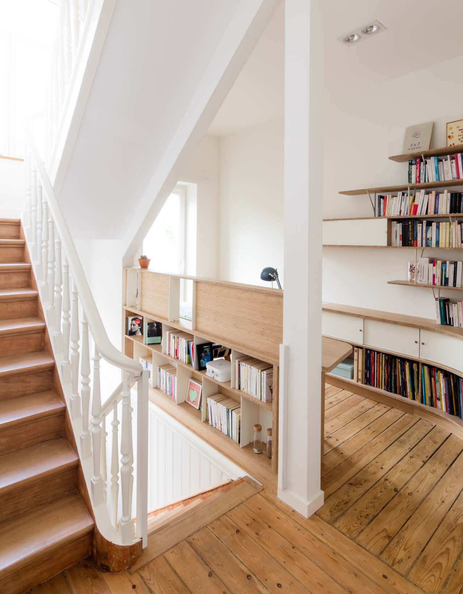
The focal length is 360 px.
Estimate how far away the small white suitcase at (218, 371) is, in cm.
265.4
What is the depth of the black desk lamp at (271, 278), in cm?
268.2
